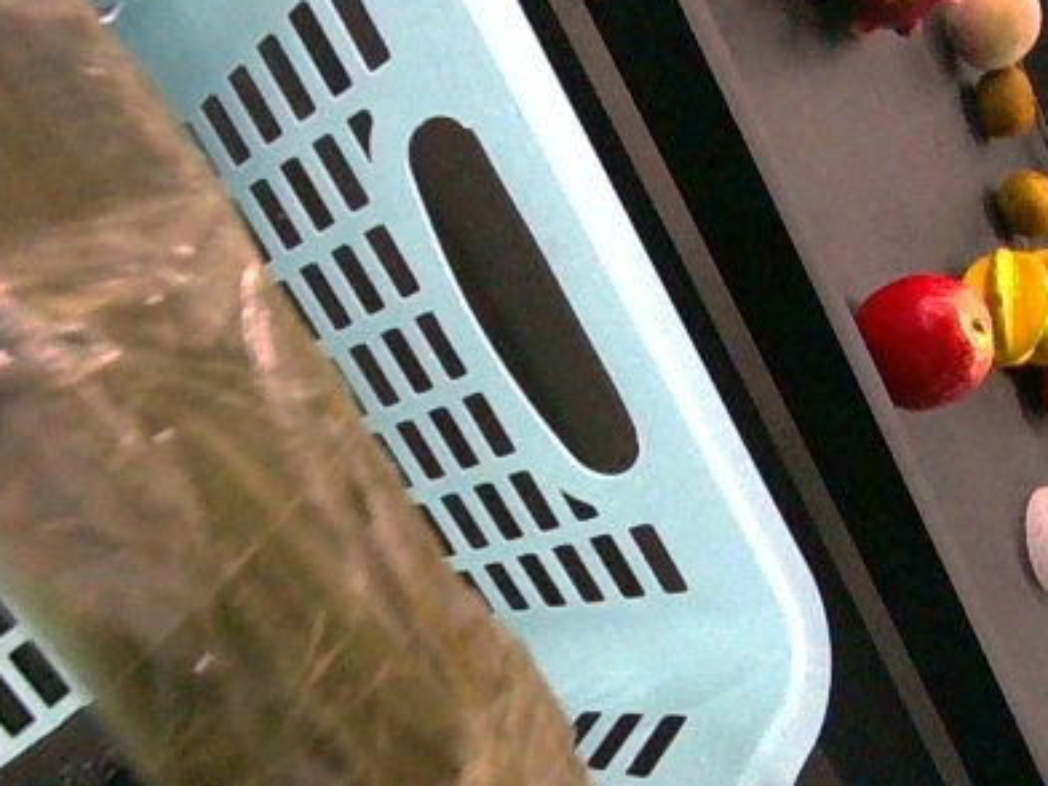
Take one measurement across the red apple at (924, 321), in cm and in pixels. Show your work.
Actual size ≈ 9.0 cm
Opposite edges: (905, 279), (959, 396)
Size in the image = sqrt((959 - 905)^2 + (396 - 279)^2) = 129 px
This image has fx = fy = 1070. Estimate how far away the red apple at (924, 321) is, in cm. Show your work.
Depth = focal length * actual size / size in the image = 1070 * 9.0 / 129 = 74.7 cm
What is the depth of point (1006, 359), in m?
0.903
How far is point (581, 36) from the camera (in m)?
0.471
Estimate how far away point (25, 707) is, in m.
0.335
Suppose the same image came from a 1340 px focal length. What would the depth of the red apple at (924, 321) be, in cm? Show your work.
Depth = focal length * actual size / size in the image = 1340 * 9.0 / 129 = 93.5 cm
